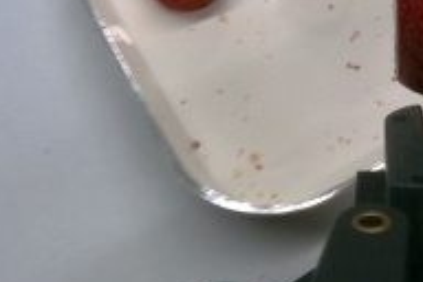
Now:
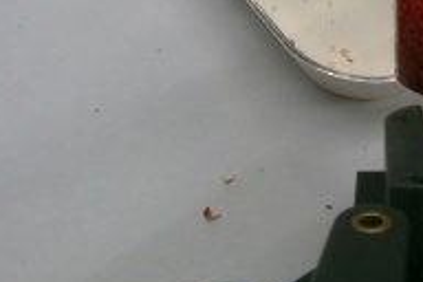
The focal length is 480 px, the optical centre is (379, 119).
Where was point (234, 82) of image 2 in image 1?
[126, 193]
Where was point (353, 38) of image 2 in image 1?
[268, 139]
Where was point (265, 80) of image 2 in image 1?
[162, 190]
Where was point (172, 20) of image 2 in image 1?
[68, 115]
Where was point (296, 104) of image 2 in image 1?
[192, 221]
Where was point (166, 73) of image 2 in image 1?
[49, 181]
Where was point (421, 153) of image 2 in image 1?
on the gripper
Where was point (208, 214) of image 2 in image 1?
out of view
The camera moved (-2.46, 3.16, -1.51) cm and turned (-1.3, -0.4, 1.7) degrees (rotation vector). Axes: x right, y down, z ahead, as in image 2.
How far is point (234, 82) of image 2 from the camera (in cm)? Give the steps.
Same point in image 1: (126, 193)
Lens distortion: small
Corrected for the turn = (126, 193) rotated by (1.3, 0.4, -1.7) degrees = (133, 189)
Shift in y = 189 − 82 = 107 px
Pixels from centre = 189 − 119 = 70 px
Depth = (focal length × move down − pixels from centre × move ahead) ÷ shift = (480 × 3.16 − 70 × (-1.51)) ÷ 107 = (1516.8 − (-105.7)) ÷ 107 = 1622.5 ÷ 107 = 15.2 cm
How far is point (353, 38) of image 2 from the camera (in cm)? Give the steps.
Same point in image 1: (268, 139)
Lens distortion: small
Corrected for the turn = (268, 139) rotated by (1.3, 0.4, -1.7) degrees = (272, 131)
Shift in y = 131 − 38 = 93 px
Pixels from centre = 131 − 119 = 12 px
Depth = (focal length × move down − pixels from centre × move ahead) ÷ shift = (480 × 3.16 − 12 × (-1.51)) ÷ 93 = (1516.8 − (-18.12)) ÷ 93 = 1534.92 ÷ 93 = 16.5 cm
